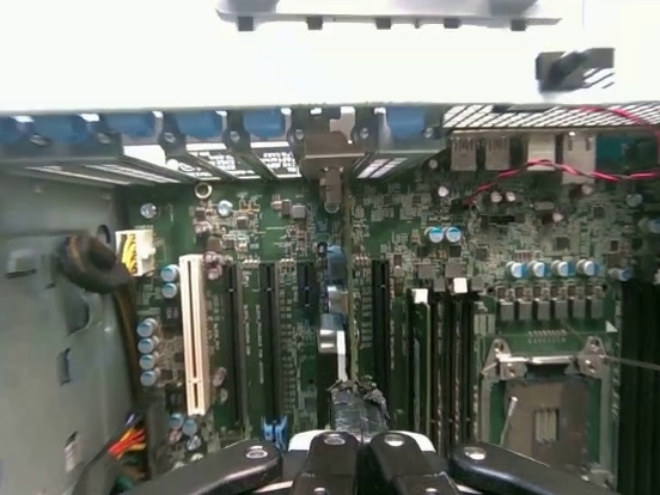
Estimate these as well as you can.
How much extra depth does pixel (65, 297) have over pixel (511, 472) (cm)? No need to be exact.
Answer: 11
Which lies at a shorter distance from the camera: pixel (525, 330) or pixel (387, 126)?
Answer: pixel (387, 126)
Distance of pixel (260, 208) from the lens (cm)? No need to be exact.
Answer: 26
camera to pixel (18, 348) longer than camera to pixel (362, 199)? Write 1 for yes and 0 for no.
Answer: 0
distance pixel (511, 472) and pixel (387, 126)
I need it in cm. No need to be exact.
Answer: 10
